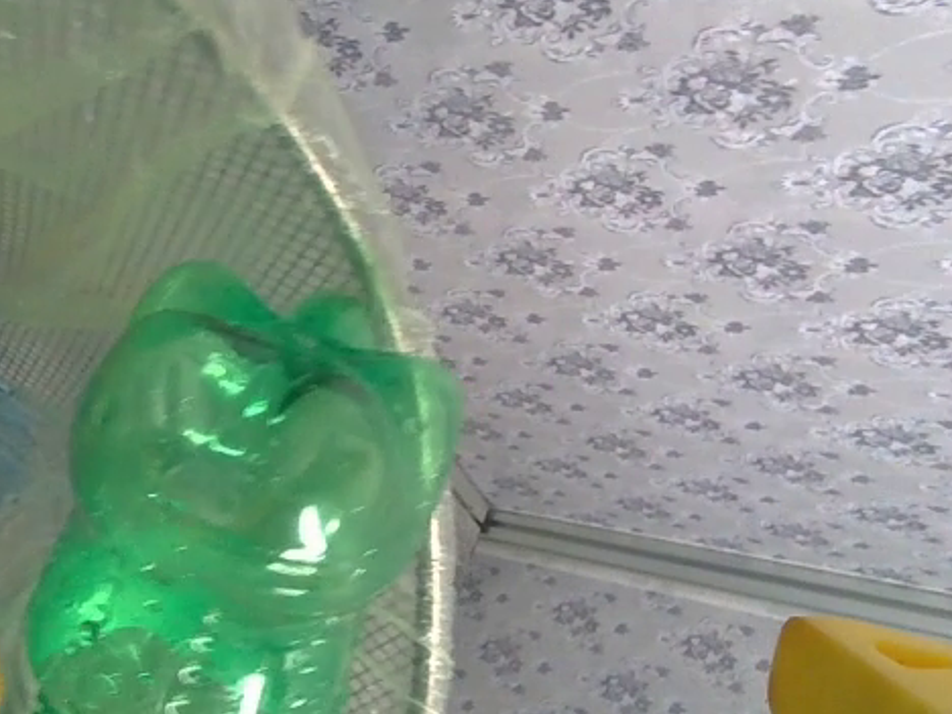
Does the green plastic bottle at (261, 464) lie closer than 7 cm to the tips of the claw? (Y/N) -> Y.
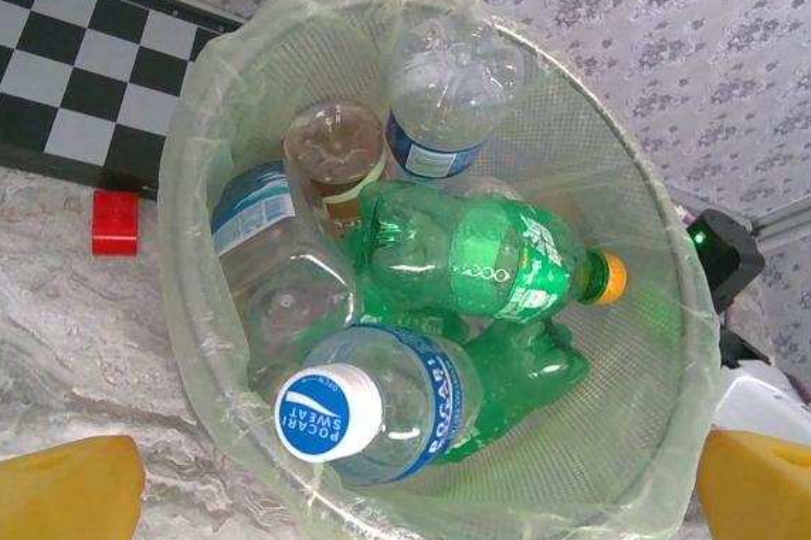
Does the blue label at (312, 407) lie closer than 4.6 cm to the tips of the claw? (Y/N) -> N.
